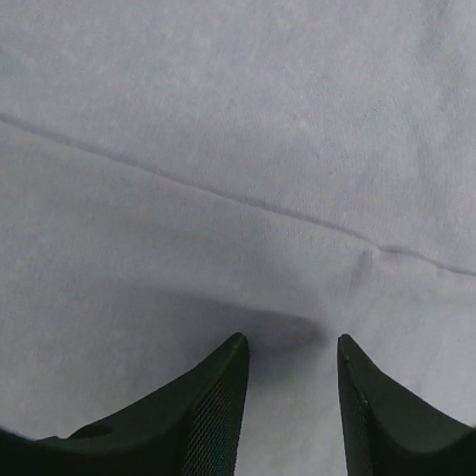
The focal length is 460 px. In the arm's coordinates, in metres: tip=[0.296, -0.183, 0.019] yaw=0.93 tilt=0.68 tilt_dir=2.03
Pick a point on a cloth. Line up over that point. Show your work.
Cloth: at (440, 182)
Going straight down, the gripper lands at: (281, 337)
Error right in the image ≈ 0.059 m
Error up in the image ≈ 0.050 m
Image right, in the arm's axes = (cos(yaw), sin(yaw)) = (cos(0.93), sin(0.93)) = (0.598, 0.802)
Image up, in the arm's axes = (-sin(yaw), cos(yaw)) = (-0.802, 0.598)
Move = error right · image right + error up · image up = 0.059 · (0.598, 0.802) + 0.050 · (-0.802, 0.598) = (-0.005, 0.077) m
Goal = tip + move = (0.296, -0.183) + (-0.005, 0.077) = (0.291, -0.106) m
Distance to move = √((-0.005)² + 0.077²) = 0.077 m
Lined up already (within 0.02 m)? 0.077 ≥ 0.02, so no
